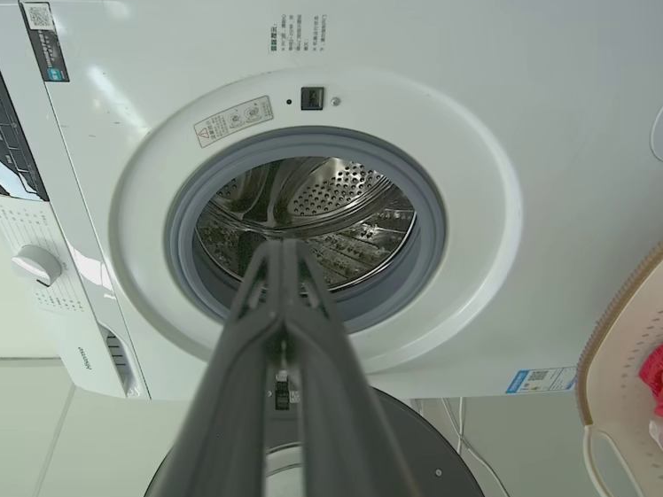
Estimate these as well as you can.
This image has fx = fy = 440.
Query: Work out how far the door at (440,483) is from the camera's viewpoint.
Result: 24 inches from the camera.
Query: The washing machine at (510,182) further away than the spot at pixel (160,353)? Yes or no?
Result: No.
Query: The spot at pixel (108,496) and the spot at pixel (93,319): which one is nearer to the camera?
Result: Should be the spot at pixel (93,319).
